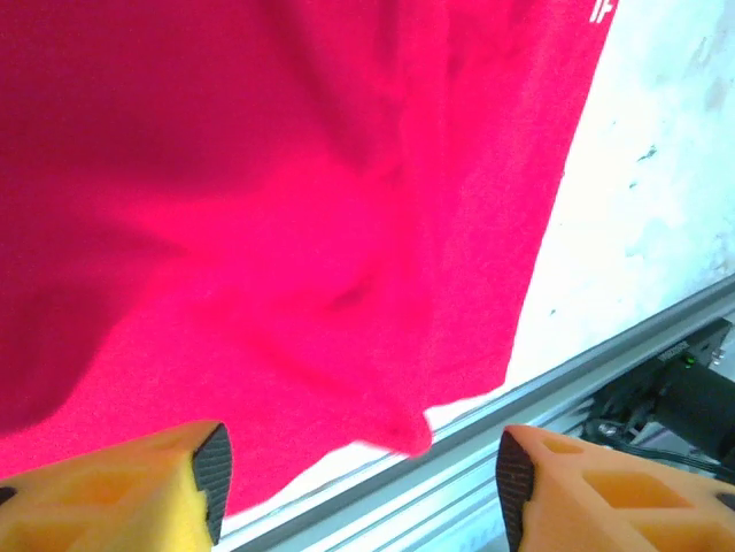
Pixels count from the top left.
How far is the spot at column 131, row 420 away from the spot at column 626, row 298 (mm)? -> 287 millimetres
What's the camera depth reading for the spot at column 446, row 25 (mm)? -> 122 millimetres
Camera distance of the spot at column 33, row 323 (mm)? -> 107 millimetres
How far away from the viewer does the spot at column 190, row 446 sit (mm)? -> 78 millimetres
What's the z-distance of the spot at column 291, row 112 from the camera (mm)? -> 115 millimetres
How far away from the viewer does the spot at column 626, row 298 sit (mm)? -> 288 millimetres
Which has the larger distance to the camera, the spot at column 131, row 420 or the spot at column 183, row 495? -> the spot at column 131, row 420
